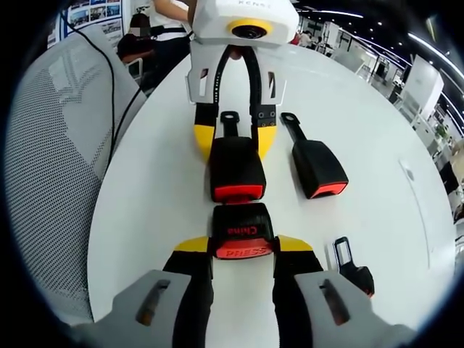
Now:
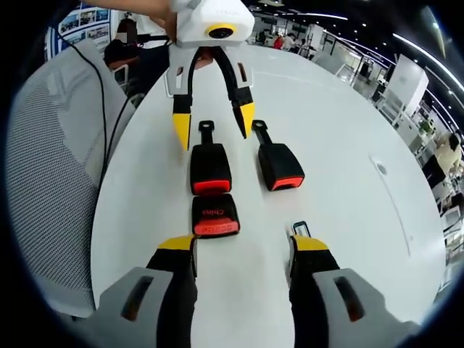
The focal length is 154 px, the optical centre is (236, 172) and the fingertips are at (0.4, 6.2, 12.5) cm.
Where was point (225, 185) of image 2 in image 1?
[256, 192]
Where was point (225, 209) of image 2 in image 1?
[258, 226]
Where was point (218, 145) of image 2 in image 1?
[245, 139]
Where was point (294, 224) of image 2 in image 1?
[336, 240]
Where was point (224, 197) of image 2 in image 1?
[256, 208]
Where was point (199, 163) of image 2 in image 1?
[222, 160]
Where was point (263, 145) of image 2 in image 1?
[298, 142]
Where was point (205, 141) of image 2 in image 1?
[229, 134]
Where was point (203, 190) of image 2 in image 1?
[228, 196]
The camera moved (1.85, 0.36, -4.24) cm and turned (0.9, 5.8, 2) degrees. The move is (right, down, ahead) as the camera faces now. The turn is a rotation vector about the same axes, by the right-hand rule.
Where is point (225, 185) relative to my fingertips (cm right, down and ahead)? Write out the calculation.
Match in image 1: (256, 192)
Lens distortion: small
Corrected for the turn = (256, 192) rotated by (-0.9, -5.8, -2) degrees = (241, 194)
Shift in x = 241 - 225 = 16 px
Pixels from centre = 241 - 236 = 5 px
Depth = (focal length * move right - pixels from centre * move ahead) / shift = (154 * 1.85 - 5 * (-4.24)) / 16 = (284.9 - (-21.2)) / 16 = 306.1 / 16 = 19.1 cm
Right of the camera = (x - centre x) * depth / focal length = (225 - 236) * 19.1 / 154 = -1.4 cm
Down from the camera = (y - centre y) * depth / focal length = (185 - 172) * 19.1 / 154 = 1.6 cm
Offset = (right, down, depth) - fingertips = (-1.4, 1.6, 19.1) - (0.4, 6.2, 12.5) = (-1.8, -4.6, 6.6) cm
Between the fingers? no
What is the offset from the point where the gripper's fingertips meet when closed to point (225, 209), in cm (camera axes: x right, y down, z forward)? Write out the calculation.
Match in image 1: (258, 226)
Lens distortion: too large to triangulate
Depth by eye ~ 15.9 cm
Right of the camera = (x - centre x) * depth / focal length = (225 - 236) * 15.9 / 154 = -1.1 cm
Down from the camera = (y - centre y) * depth / focal length = (209 - 172) * 15.9 / 154 = 3.8 cm
Offset = (right, down, depth) - fingertips = (-1.1, 3.8, 15.9) - (0.4, 6.2, 12.5) = (-1.5, -2.4, 3.4) cm
Between the fingers? no
